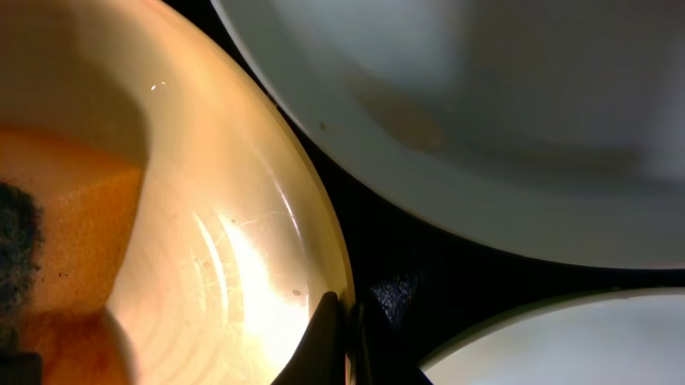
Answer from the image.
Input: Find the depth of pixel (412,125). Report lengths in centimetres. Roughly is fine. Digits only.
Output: 8
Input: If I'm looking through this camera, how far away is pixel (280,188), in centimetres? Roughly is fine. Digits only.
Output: 9
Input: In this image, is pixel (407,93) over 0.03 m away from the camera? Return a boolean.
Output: True
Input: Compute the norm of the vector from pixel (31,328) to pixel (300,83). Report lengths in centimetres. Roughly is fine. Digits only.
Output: 11
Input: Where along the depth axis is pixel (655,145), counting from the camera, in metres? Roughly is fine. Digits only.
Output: 0.08
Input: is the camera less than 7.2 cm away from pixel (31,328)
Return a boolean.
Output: False
